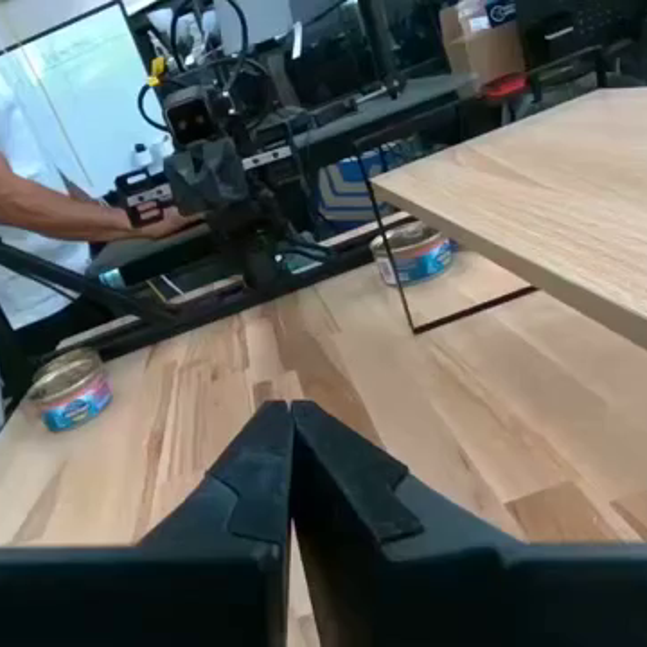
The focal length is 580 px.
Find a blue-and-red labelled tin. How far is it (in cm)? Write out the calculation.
Position in the image: (70, 394)
Edge pixels: (38, 406), (105, 373)
Apparent size = √((105 − 38)² + (406 − 373)²) = 75 px
Real size ≈ 8.1 cm
Distance = focal length × real size / apparent size = 580 × 8.1 / 75 = 62.6 cm
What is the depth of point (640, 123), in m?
0.340
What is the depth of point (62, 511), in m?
0.482
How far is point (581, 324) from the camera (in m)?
0.447
